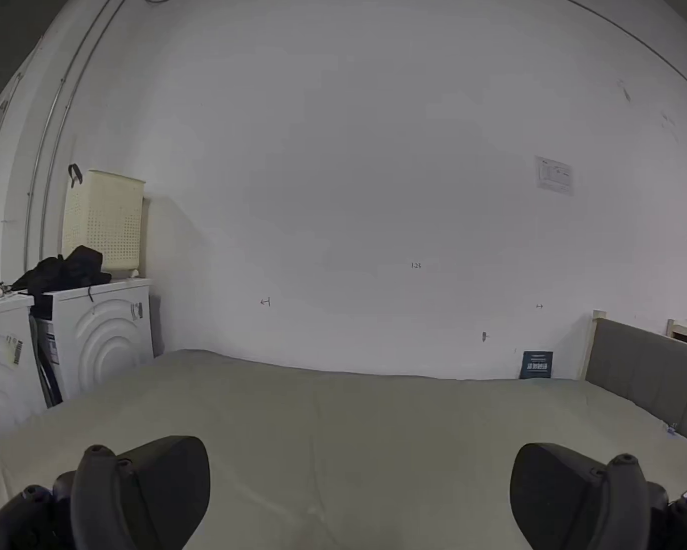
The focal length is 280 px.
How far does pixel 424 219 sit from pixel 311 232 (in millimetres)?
478

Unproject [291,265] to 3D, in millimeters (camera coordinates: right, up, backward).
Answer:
(-225, 43, -1215)

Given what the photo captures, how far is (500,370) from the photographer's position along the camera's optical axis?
44.03 inches

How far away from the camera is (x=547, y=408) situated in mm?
750

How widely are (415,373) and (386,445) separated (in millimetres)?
590

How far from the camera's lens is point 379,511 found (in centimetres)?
38.4

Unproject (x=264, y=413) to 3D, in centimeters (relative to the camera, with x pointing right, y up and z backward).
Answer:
(-23.4, -39.1, -73.4)

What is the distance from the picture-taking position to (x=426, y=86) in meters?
1.126

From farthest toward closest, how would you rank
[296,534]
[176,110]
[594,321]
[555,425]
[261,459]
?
[176,110] > [594,321] > [555,425] > [261,459] > [296,534]

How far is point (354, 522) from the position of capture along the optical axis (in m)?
0.358

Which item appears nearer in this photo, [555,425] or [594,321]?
[555,425]

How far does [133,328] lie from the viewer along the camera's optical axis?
1058 millimetres

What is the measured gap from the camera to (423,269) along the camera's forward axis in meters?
1.155

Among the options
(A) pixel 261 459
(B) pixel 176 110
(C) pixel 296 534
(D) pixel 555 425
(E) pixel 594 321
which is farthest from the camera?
(B) pixel 176 110

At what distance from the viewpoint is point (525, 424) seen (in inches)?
26.35

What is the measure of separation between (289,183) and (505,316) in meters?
1.119

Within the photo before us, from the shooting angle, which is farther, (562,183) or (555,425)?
(562,183)

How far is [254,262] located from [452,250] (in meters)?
0.861

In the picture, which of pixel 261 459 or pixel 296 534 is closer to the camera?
pixel 296 534

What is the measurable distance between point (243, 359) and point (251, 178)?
0.835 meters

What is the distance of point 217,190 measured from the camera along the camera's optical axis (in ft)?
4.105

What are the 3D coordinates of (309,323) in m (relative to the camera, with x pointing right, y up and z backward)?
(-0.149, -0.207, -1.208)

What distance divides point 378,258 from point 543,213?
32.11 inches
